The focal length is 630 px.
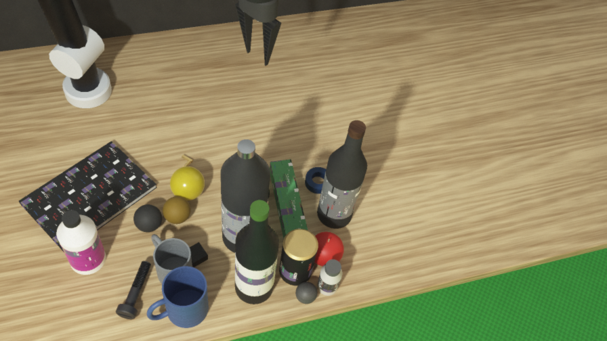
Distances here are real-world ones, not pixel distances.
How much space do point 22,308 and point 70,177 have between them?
289mm

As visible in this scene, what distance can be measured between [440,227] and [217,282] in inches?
19.35

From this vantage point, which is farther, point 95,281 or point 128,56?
point 128,56

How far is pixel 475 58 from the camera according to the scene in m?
1.663

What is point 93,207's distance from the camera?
129.1 centimetres

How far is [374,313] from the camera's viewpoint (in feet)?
6.569

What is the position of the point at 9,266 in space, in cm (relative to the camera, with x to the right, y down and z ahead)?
(-57.0, 18.7, 121.5)

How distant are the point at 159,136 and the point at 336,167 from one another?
0.467 m

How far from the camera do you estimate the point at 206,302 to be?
115.2 cm

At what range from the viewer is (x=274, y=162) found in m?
1.366

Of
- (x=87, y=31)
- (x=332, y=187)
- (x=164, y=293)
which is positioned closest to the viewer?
(x=164, y=293)

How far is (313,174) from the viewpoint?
4.547ft

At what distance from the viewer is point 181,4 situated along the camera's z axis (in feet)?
5.114

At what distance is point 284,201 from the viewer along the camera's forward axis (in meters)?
1.311

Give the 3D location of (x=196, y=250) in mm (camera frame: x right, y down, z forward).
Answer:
(-212, 160, 1250)

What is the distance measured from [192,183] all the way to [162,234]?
12.2 centimetres

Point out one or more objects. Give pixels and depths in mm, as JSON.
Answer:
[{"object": "bottle", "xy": [330, 277], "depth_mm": 1188}, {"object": "mug", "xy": [183, 293], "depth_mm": 1214}, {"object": "ball", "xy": [187, 183], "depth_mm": 1283}]

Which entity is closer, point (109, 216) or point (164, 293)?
point (164, 293)
